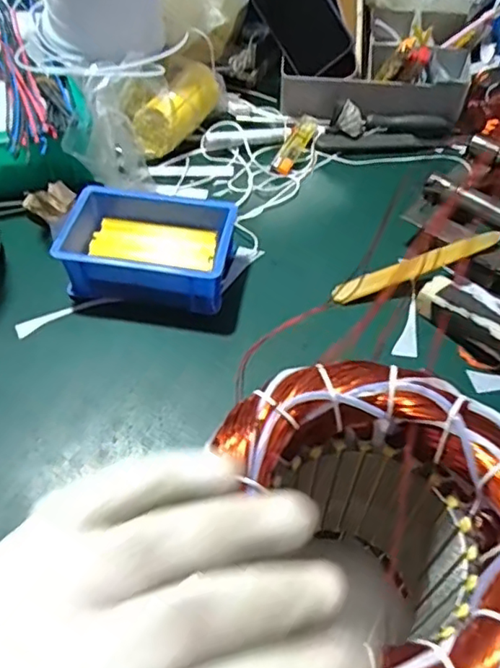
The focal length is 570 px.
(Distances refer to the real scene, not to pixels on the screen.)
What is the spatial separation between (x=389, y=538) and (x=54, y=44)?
600 millimetres

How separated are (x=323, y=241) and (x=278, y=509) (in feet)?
1.490

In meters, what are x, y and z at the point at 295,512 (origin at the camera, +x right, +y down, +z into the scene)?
(0.014, 0.055, 0.176)

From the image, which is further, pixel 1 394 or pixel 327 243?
pixel 327 243

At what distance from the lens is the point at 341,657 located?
149mm

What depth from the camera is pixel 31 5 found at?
675 millimetres

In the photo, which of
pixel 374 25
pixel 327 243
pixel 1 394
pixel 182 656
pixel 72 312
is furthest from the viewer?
pixel 374 25

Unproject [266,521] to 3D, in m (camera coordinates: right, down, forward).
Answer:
(0.005, 0.056, 0.170)

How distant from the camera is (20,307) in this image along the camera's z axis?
0.523 metres

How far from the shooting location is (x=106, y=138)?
1.874ft

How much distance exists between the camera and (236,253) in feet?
1.812

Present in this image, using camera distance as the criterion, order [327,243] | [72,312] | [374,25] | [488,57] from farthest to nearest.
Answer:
1. [488,57]
2. [374,25]
3. [327,243]
4. [72,312]

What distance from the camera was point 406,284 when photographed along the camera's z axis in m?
0.527

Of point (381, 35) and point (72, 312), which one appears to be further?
point (381, 35)

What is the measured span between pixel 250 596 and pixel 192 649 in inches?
0.78

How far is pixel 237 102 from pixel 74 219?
308 mm

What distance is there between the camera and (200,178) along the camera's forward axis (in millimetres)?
627

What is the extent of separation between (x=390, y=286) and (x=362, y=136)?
0.237 metres

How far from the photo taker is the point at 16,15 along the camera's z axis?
670mm

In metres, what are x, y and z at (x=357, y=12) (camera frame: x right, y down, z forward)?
(0.122, -0.364, 0.648)

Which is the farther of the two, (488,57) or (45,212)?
(488,57)

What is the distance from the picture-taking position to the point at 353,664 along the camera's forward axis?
14.9 cm

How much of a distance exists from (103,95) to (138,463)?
44.0cm
